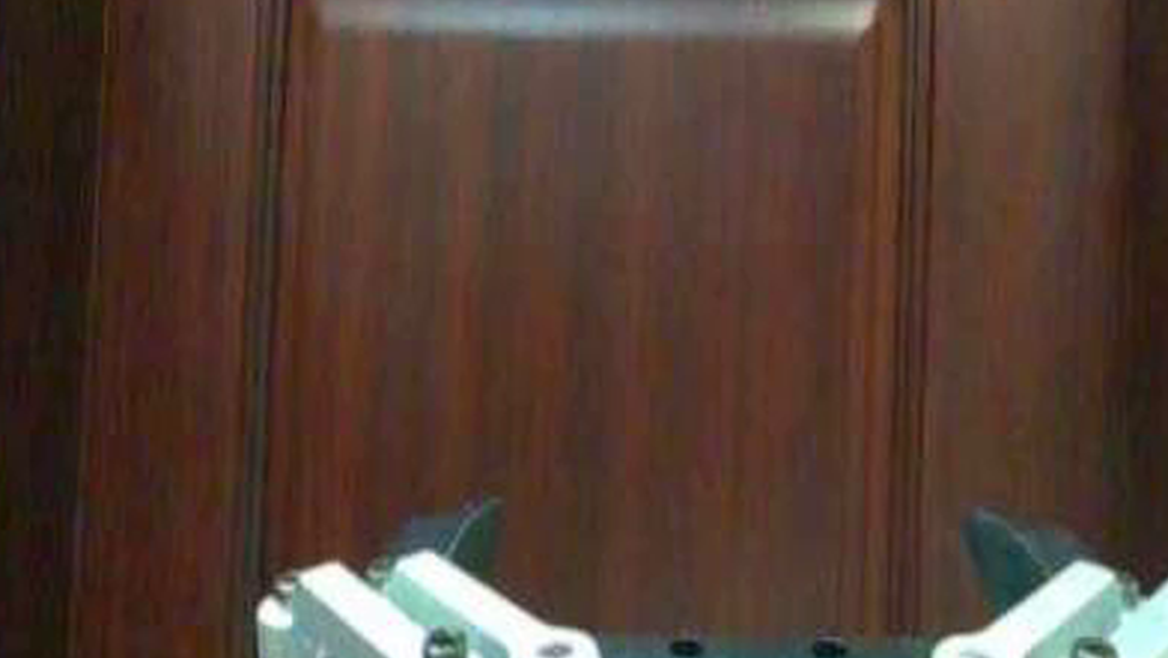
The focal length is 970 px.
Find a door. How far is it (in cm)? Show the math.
Location: (615, 230)
Edges: (99, 193), (1118, 193)
Size in the image = 1118 - 99 = 1019 px
Actual size ≈ 65.9 cm
Depth = focal length * actual size / size in the image = 970 * 65.9 / 1019 = 62.7 cm
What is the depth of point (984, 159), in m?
0.58
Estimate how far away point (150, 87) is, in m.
0.66
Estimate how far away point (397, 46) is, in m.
0.64
